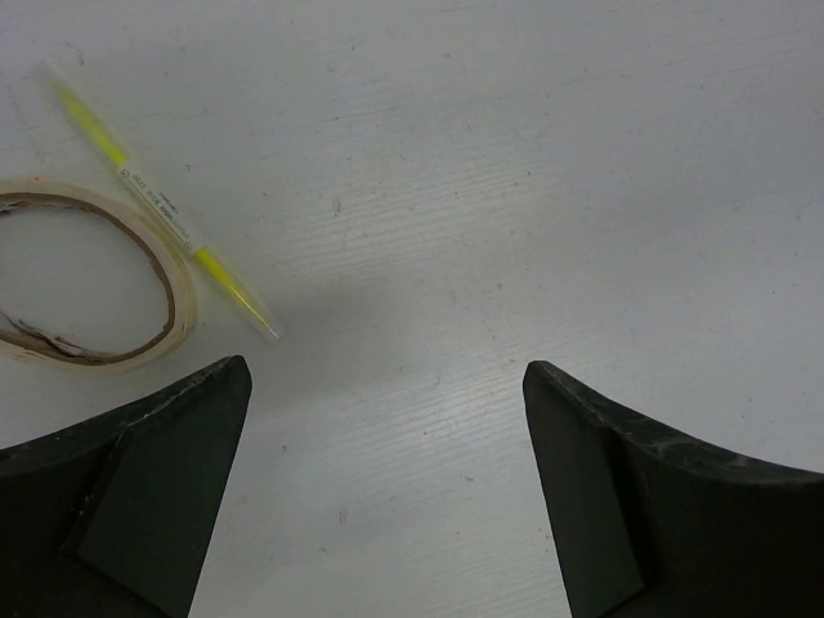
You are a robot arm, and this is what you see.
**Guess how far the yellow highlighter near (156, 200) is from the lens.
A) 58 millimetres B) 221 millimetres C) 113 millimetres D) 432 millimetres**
B) 221 millimetres

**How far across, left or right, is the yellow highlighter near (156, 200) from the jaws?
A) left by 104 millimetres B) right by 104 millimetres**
A) left by 104 millimetres

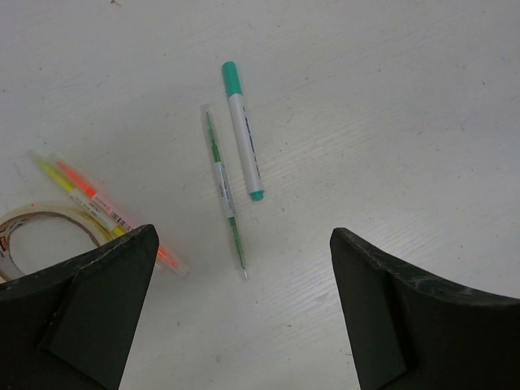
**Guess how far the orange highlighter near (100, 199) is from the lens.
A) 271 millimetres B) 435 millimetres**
A) 271 millimetres

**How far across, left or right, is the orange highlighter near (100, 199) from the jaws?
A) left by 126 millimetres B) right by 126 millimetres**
A) left by 126 millimetres

